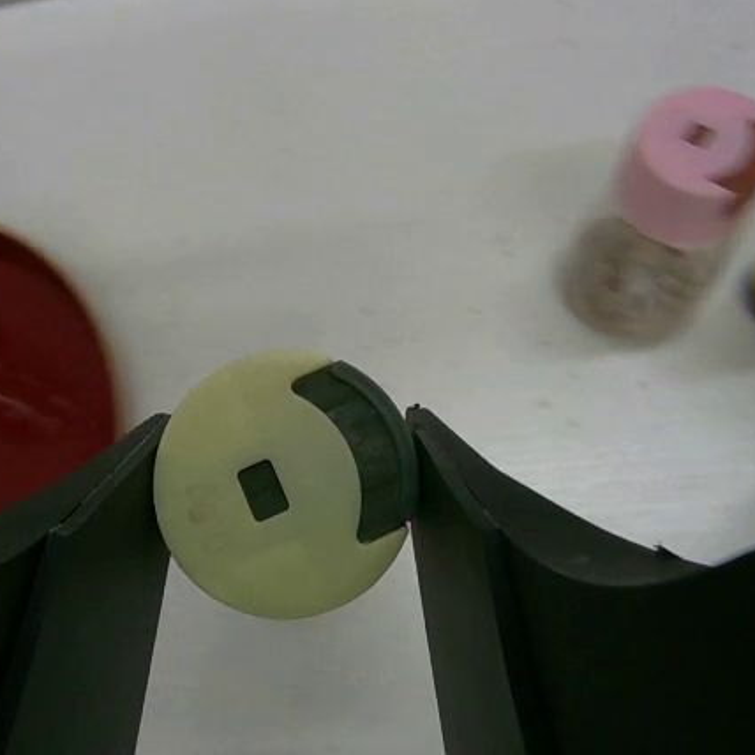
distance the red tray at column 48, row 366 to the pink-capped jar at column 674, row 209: 293 mm.
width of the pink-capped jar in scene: 49 mm.
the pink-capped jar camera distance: 238 mm.
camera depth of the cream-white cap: 119 mm.
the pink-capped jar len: 114 mm.
